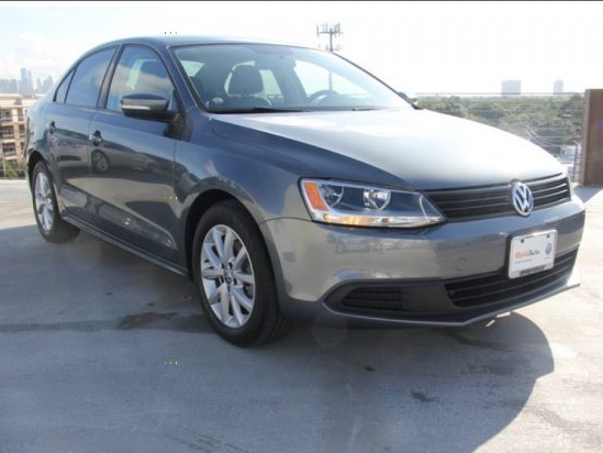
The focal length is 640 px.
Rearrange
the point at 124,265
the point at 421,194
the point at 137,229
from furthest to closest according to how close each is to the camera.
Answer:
the point at 124,265
the point at 137,229
the point at 421,194

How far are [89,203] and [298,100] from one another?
1.72 meters

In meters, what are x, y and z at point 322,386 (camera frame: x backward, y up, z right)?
(-2.86, -0.72, 0.09)

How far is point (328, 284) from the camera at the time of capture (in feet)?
8.93

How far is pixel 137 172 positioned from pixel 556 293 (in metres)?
2.40

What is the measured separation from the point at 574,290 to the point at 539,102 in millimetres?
7284

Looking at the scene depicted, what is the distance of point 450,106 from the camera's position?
35.9 feet

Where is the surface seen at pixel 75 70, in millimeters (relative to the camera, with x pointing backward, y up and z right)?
(-5015, 1213, -1767)

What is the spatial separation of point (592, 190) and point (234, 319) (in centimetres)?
686

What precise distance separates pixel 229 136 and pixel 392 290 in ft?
3.68

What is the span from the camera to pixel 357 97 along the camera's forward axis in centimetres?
420

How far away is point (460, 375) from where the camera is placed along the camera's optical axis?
2.97m

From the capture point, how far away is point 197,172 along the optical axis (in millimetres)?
3263

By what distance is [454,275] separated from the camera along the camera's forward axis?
271cm

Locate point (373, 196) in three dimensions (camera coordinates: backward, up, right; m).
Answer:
(-2.69, 0.13, 0.30)

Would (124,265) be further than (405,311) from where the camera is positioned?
Yes

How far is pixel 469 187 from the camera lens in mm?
2801

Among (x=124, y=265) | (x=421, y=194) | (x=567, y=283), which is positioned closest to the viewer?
(x=421, y=194)

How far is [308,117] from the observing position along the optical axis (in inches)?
138

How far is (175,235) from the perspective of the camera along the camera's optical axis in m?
3.56

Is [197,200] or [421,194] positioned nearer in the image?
[421,194]

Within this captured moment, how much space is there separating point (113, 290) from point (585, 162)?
7.08 meters

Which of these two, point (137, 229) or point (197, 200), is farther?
point (137, 229)
